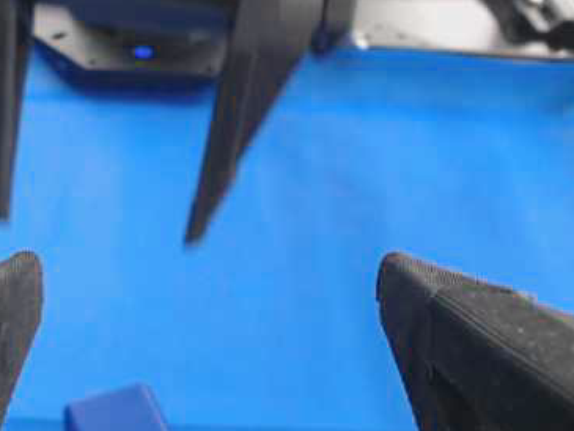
Input: Find the depth of the spot at pixel (36, 389). Roughly is fine.
Output: 48 cm
Input: Depth of the spot at pixel (54, 73) from the viewer? Roughly is fine.
Output: 68 cm
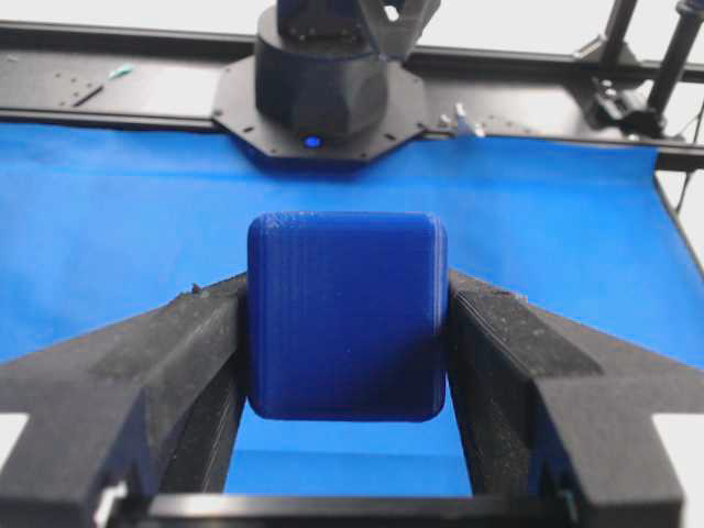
Input: Find the depth of the spot at pixel (431, 290). Roughly is fine.
Output: 14 cm
Input: Depth of the spot at pixel (360, 237) from the viewer? Roughly is fine.
Output: 14 cm
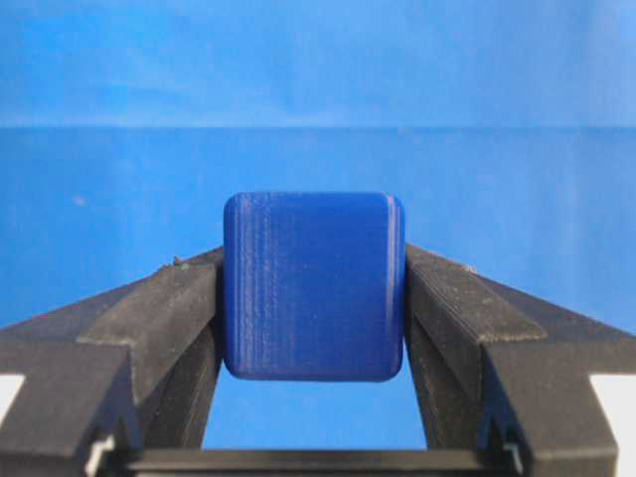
Input: Find the depth of the spot at pixel (163, 16). Roughly is fine.
Output: 31 cm
Input: Depth of the spot at pixel (226, 275) from the viewer? Roughly is fine.
Output: 13 cm
